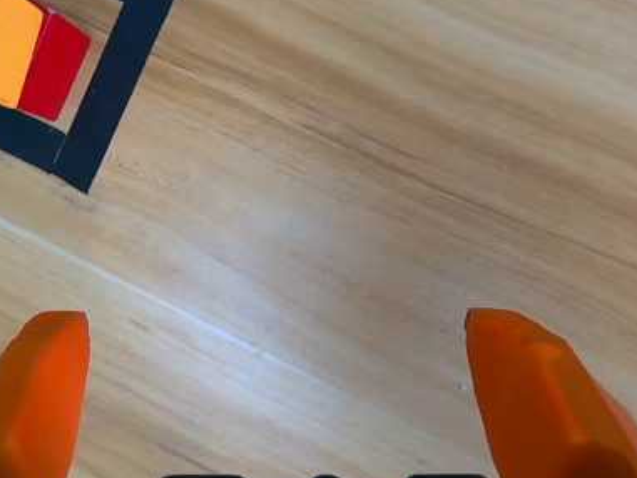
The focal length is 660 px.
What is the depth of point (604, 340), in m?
0.272
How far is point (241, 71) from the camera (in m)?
0.280
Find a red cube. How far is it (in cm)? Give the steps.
Location: (61, 49)
Edges: (46, 117), (63, 16)
Span in pixels = √((63 - 46)² + (117 - 16)²) = 102 px
Physical span ≈ 4.3 cm
Distance = focal length × physical span / span in pixels = 660 × 4.3 / 102 = 27.8 cm
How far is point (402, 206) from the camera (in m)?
0.277
